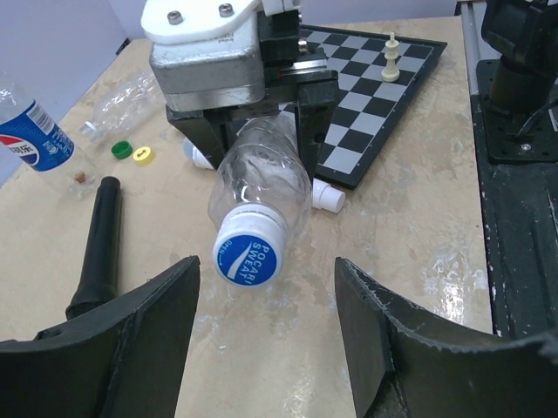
If a robot that mixes up left and right were told to grab the one on the right in this view, which of the bottle at <31, 135> or the yellow cap at <144, 156> would it grab?
the bottle
Would a hand coming straight in from the left edge of the frame pass the bottle at <31, 135>'s horizontal position before reaching the yellow cap at <144, 156>'s?
yes
